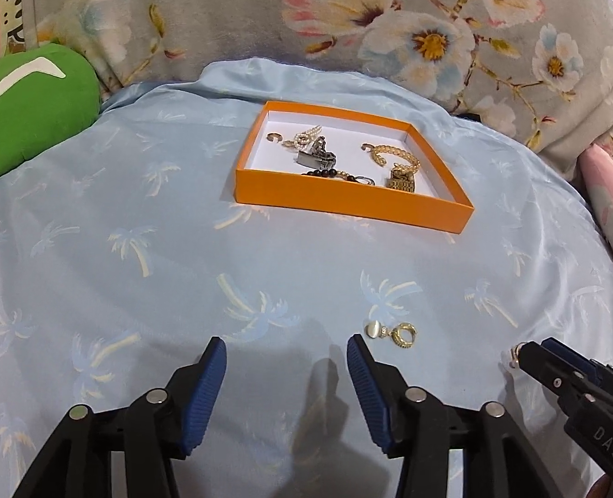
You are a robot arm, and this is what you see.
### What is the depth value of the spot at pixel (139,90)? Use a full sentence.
In this image, the depth of the spot at pixel (139,90) is roughly 0.410 m.

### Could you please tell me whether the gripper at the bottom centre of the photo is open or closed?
It is open.

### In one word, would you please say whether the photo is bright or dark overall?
Bright

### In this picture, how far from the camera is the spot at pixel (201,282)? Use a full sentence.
The spot at pixel (201,282) lies at roughly 0.160 m from the camera.

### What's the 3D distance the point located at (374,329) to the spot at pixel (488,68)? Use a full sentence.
A string stretched from the point located at (374,329) to the spot at pixel (488,68) would measure 0.572 m.

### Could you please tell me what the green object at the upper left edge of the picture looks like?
It looks like a rounded, soft green cushion with a white marking.

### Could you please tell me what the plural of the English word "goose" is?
Geese

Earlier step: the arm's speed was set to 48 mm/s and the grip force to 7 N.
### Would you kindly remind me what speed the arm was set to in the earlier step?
48 mm/s

